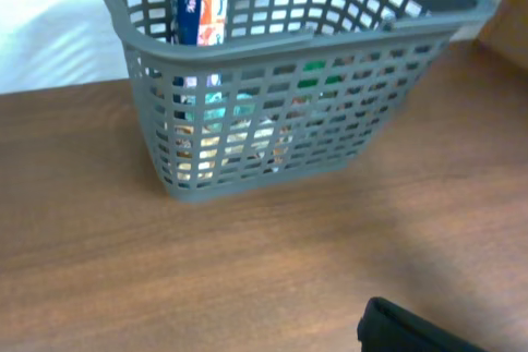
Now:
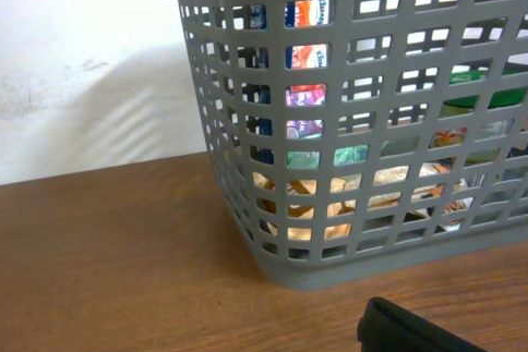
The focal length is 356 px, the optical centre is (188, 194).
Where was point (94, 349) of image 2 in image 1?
[61, 237]
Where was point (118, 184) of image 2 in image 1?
[61, 108]
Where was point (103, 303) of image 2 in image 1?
[63, 209]
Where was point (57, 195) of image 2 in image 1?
[10, 115]
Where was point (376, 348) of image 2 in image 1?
on the gripper
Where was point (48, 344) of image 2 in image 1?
[32, 235]
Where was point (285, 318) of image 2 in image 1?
[175, 219]
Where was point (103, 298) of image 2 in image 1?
[62, 205]
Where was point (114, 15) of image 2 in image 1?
out of view
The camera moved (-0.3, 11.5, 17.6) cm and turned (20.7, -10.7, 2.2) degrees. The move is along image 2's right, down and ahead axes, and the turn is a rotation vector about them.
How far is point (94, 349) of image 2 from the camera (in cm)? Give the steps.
Match in image 1: (61, 237)
Lens distortion: small
Corrected for the turn = (61, 237) rotated by (-20.7, 10.7, -2.2) degrees = (127, 378)
Parallax in x = 127 - 94 = 33 px
Pixels from centre = 127 - 188 = -61 px
Depth = (focal length * move right - pixels from centre * move ahead) / parallax = (356 * (-0.3) - (-61) * 17.6) / 33 = (-106.8 - (-1073.6)) / 33 = 966.8 / 33 = 29.3 cm
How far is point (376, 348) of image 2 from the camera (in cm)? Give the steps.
Match in image 1: it moves with the camera, so can't triangulate
Depth ~ 8.2 cm
